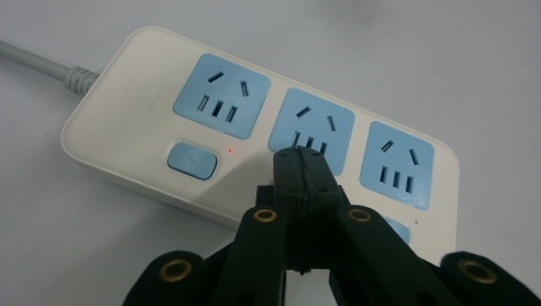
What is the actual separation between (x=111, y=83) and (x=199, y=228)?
7.3 cm

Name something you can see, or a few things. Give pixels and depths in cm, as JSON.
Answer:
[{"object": "white power strip", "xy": [146, 121], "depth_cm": 11.0}]

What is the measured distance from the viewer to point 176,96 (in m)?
0.116

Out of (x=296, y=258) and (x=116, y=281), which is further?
(x=116, y=281)

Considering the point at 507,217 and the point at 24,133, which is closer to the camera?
the point at 24,133

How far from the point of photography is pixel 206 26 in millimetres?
169

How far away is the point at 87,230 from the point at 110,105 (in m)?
0.055

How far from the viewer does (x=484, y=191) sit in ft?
0.542

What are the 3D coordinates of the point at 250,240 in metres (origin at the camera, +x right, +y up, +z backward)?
(-0.005, -0.020, -0.063)

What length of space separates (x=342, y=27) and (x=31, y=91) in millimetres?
185

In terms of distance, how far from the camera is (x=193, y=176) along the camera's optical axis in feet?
0.351

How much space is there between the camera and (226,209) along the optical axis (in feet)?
0.345

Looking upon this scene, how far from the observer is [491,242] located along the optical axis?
0.505 ft

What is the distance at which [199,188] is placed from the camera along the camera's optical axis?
0.106 m

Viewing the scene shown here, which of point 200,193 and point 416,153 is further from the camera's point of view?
point 416,153

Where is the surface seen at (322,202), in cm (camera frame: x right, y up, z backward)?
(1.4, -1.3, -7.6)

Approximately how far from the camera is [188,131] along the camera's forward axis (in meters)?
0.112

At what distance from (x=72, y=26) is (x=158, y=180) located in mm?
116
